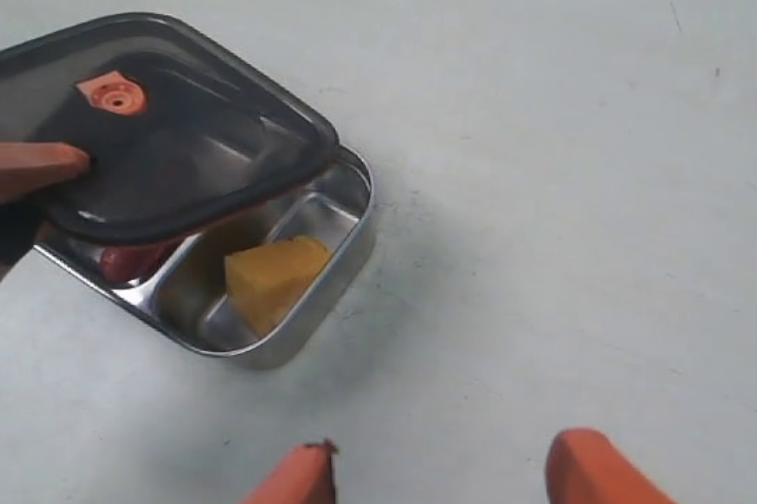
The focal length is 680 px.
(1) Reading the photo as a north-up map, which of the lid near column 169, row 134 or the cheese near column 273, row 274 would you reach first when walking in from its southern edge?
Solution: the cheese
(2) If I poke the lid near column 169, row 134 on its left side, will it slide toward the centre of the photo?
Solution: yes
